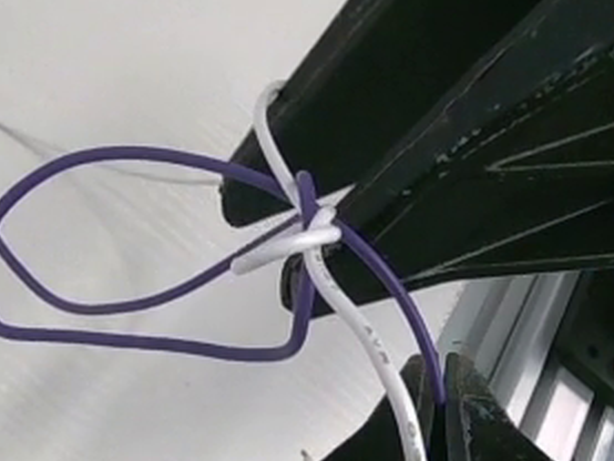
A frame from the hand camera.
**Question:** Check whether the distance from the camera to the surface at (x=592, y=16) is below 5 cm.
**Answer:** No

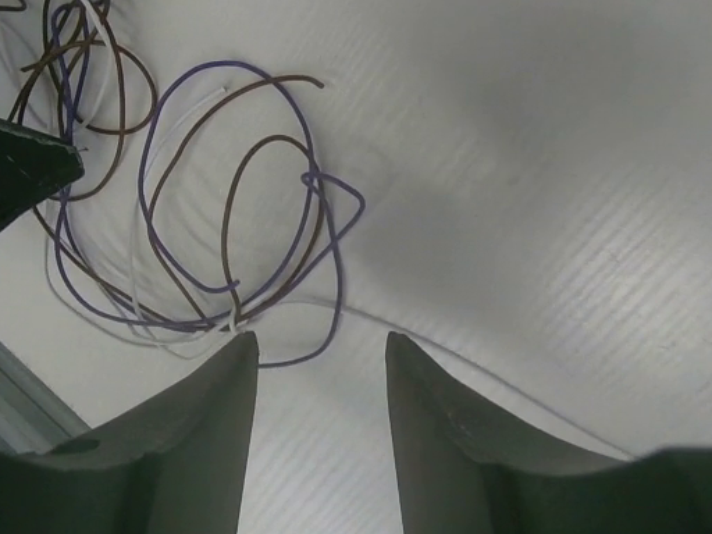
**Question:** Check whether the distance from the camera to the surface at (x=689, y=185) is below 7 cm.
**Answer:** No

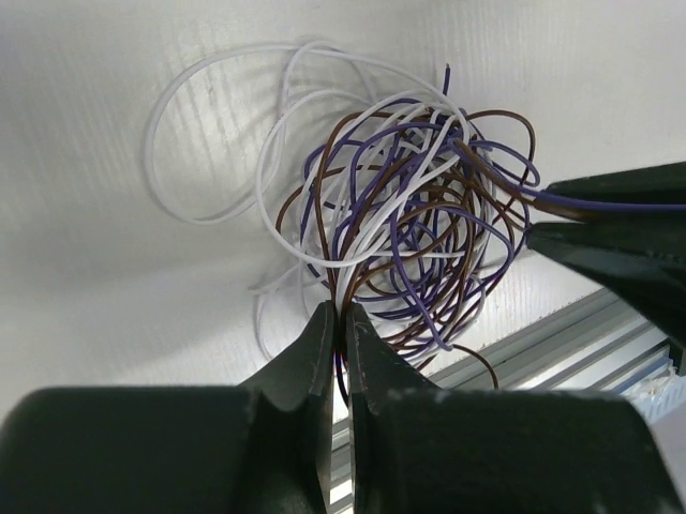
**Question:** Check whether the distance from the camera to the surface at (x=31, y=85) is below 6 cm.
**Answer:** No

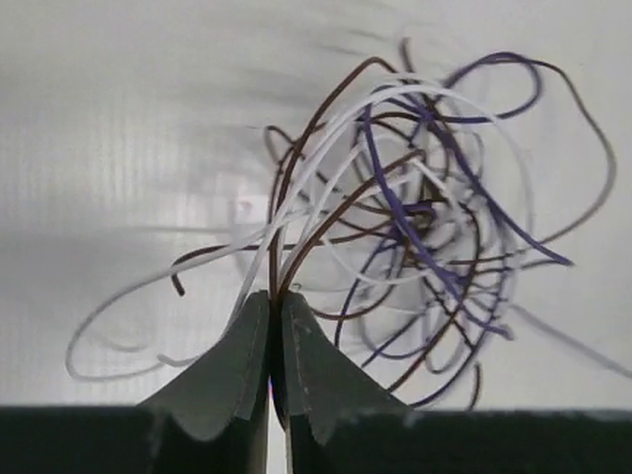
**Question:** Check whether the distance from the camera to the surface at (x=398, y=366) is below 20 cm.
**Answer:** No

